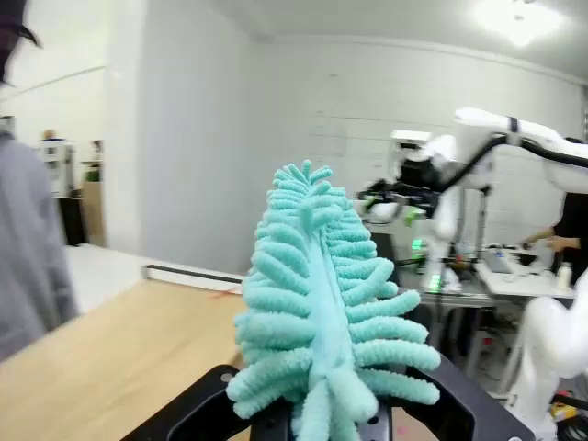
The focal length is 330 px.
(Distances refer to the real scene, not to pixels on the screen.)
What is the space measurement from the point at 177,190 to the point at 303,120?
1.596m

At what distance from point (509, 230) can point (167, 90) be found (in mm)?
3307

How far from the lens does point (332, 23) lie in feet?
8.804

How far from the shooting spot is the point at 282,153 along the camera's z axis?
3289mm

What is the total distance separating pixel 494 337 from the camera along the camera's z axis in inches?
94.03

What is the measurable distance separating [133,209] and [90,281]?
61.6 centimetres

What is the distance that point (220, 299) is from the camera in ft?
1.348

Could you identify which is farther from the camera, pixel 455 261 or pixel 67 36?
pixel 67 36

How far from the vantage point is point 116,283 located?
1.202 m

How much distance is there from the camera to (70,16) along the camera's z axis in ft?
9.283

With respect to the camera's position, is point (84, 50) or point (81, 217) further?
point (84, 50)

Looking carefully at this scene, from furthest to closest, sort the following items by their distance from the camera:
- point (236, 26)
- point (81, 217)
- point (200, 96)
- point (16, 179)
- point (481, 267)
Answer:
point (236, 26)
point (200, 96)
point (481, 267)
point (81, 217)
point (16, 179)

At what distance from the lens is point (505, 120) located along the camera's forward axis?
1.934ft

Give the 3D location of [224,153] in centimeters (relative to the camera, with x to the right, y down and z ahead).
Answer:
(-60.5, -62.4, 279.6)

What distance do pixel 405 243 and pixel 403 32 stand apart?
6.669 ft

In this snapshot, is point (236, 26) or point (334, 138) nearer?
point (236, 26)

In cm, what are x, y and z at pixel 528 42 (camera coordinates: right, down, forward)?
(217.5, -170.1, 218.6)

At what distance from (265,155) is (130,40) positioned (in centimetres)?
196.9

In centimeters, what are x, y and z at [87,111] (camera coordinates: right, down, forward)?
(-249.0, -137.7, 330.3)

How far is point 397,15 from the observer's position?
2.356 metres

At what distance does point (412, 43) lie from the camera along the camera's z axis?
2.810 meters

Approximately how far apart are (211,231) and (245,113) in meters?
1.305

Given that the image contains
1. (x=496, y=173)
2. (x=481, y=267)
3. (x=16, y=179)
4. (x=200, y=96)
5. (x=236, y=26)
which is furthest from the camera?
(x=496, y=173)
